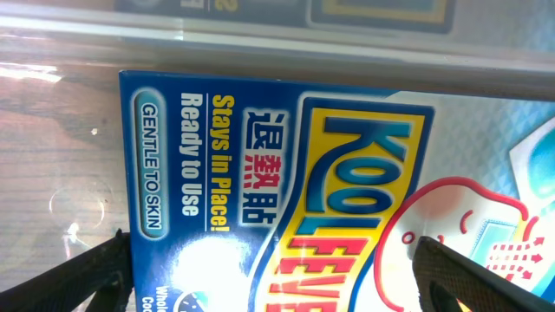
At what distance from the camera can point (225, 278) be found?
9.2 cm

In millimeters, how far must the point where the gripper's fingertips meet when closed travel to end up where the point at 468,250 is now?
71

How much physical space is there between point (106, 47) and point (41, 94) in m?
0.029

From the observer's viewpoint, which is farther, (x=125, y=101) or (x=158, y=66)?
(x=158, y=66)

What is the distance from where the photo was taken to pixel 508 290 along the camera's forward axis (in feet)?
0.200

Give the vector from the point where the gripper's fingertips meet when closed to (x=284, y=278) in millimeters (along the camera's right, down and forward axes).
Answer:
(3, 7, 0)

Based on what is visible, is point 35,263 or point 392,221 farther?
point 35,263

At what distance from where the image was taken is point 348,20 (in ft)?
0.327

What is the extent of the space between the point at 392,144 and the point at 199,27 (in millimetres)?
75

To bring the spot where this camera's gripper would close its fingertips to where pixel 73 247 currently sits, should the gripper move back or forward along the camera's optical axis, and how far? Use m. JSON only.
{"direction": "forward", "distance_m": 0.020}

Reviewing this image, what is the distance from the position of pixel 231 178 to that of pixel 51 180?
7.7cm

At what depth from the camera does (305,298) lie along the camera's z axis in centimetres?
9.8

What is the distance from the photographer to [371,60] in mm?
104

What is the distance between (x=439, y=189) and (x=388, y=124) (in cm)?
3.0

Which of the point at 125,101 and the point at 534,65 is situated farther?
the point at 534,65

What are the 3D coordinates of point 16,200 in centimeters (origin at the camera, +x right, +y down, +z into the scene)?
(-10.0, 1.8, 10.8)

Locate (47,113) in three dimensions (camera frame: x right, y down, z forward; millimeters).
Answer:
(-81, -15, 100)

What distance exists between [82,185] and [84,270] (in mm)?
50

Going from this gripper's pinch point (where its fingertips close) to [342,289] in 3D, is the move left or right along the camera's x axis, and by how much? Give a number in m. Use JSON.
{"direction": "right", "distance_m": 0.024}

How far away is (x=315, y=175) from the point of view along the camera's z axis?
3.35 inches

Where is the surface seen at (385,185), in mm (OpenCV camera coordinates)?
(35, 10, 89)

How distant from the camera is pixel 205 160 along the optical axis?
0.080 m

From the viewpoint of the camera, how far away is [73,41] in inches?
3.70

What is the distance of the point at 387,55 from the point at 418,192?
0.051 m

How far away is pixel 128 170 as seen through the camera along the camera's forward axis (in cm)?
7.9
